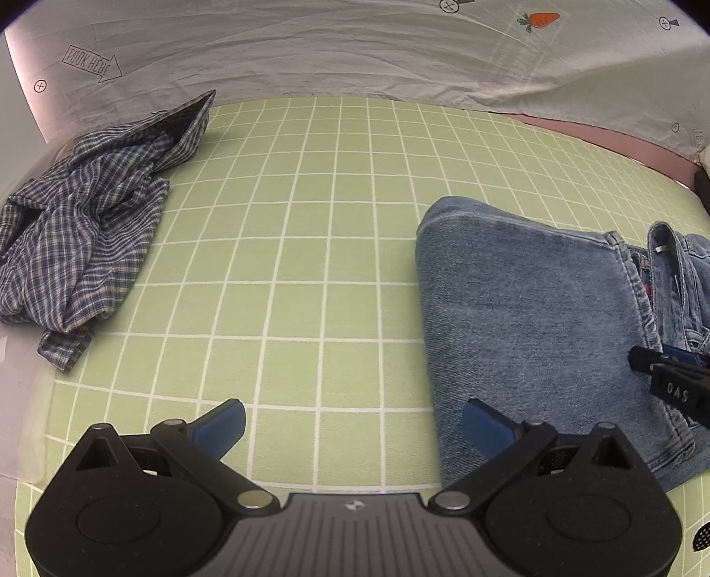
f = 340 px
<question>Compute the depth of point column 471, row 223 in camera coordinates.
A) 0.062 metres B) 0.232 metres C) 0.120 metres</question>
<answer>B) 0.232 metres</answer>
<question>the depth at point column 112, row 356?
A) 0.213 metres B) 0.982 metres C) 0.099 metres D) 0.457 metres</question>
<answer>A) 0.213 metres</answer>
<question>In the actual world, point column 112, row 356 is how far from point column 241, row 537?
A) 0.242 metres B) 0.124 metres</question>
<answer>A) 0.242 metres</answer>
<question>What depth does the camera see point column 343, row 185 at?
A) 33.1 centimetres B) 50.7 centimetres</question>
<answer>A) 33.1 centimetres</answer>
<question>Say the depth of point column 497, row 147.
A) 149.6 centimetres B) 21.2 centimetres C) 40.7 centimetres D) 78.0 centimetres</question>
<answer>C) 40.7 centimetres</answer>
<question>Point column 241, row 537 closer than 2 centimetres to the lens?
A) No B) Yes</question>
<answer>A) No</answer>
